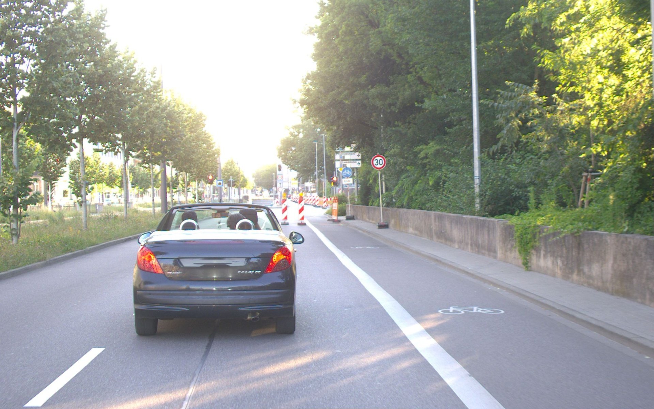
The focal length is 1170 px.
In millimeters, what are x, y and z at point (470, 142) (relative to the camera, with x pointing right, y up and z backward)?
(4275, 1667, -34208)

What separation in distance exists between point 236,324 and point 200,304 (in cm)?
39

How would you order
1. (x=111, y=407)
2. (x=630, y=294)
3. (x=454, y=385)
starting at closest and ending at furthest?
(x=111, y=407)
(x=454, y=385)
(x=630, y=294)

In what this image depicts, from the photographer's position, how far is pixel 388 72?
166 ft

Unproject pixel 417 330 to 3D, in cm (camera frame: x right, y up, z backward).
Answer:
(101, -141, -1271)

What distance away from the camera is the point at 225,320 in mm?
11272

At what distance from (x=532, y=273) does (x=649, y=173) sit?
3276 mm

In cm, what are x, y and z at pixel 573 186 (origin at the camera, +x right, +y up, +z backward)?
(490, 27, -2298)

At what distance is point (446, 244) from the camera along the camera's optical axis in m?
30.5

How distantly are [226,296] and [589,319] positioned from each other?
4.31 m

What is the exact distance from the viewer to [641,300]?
14135 mm

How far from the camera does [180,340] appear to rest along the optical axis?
39.0 ft

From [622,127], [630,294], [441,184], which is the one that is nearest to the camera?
[630,294]

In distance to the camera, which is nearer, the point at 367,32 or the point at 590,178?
the point at 590,178

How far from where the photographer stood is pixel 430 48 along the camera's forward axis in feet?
107

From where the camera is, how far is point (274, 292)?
37.3ft

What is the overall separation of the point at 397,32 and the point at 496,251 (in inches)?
629

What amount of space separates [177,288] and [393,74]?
39578mm

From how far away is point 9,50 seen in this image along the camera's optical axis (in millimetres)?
26437

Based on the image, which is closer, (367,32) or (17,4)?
(17,4)

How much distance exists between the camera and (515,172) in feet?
95.4

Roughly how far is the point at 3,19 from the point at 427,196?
1673 centimetres

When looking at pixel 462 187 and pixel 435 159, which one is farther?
pixel 435 159
